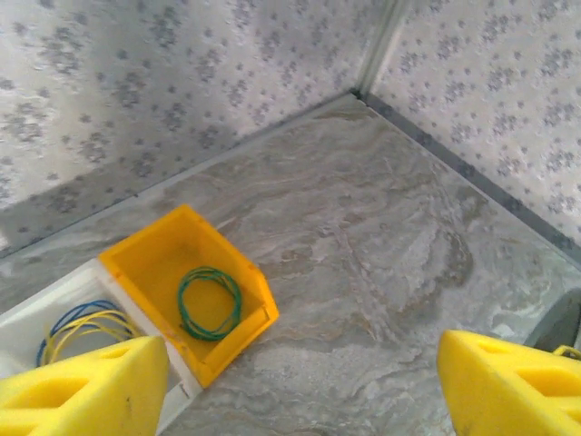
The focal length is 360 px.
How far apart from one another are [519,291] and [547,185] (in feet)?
0.787

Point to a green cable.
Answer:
(211, 302)

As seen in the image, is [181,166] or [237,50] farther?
[181,166]

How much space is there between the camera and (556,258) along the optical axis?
632 millimetres

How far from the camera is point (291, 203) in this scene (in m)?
0.588

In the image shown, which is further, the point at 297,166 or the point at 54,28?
the point at 297,166

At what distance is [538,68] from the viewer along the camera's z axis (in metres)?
0.598

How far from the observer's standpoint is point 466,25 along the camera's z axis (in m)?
0.644

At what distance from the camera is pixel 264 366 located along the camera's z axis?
432 millimetres

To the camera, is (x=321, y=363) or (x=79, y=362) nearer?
(x=79, y=362)

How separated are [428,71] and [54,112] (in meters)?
0.671

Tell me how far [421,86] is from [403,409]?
0.628m

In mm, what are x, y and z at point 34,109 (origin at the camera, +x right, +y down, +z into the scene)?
(-273, -114, 369)

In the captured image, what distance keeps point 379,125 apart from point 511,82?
0.815 ft

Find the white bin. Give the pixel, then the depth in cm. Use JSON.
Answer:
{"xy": [20, 338], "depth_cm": 34.6}

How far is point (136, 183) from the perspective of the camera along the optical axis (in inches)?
21.60

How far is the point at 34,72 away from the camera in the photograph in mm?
346

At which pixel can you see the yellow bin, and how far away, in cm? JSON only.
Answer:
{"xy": [154, 259], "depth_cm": 45.1}

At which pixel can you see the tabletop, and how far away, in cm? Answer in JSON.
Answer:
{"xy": [381, 236], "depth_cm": 58.5}

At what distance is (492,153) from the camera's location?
722 millimetres

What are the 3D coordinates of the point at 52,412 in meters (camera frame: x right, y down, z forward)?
(-0.041, 0.033, 0.059)
